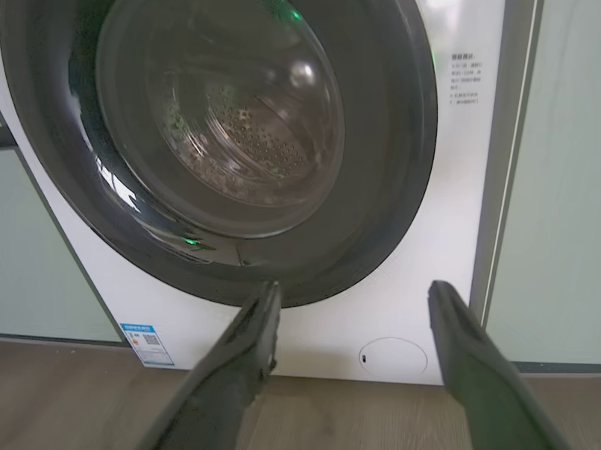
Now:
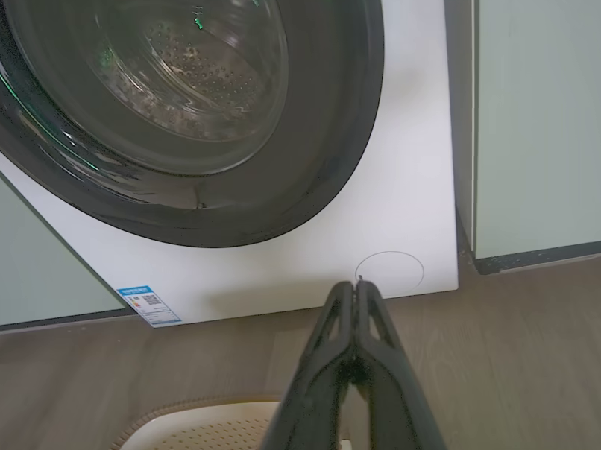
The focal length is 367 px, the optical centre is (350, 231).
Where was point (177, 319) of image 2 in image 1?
[170, 363]
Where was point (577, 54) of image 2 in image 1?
out of view
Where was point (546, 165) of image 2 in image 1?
[562, 285]
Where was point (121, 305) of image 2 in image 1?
[119, 338]
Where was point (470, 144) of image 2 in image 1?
[492, 253]
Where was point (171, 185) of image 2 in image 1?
[204, 241]
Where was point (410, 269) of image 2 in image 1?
[414, 358]
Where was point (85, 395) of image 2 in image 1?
[59, 425]
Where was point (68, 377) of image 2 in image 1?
[45, 401]
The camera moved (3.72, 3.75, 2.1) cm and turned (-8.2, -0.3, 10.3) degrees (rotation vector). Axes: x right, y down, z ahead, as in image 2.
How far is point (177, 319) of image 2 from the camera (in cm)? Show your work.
Match in image 1: (170, 363)
Lens distortion: small
Corrected for the turn = (170, 363) rotated by (8.2, 0.3, -10.3) degrees = (201, 334)
Shift in x = 201 - 177 = 24 px
Pixels from centre = 201 - 350 = -149 px
Depth = (focal length * move right - pixels from centre * move ahead) / shift = (367 * 3.72 - (-149) * 2.1) / 24 = (1365.24 - (-312.9)) / 24 = 1678.14 / 24 = 69.9 cm
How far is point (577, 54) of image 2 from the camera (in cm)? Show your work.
Match in image 1: out of view, so can't triangulate
Estimated depth ~ 39.8 cm
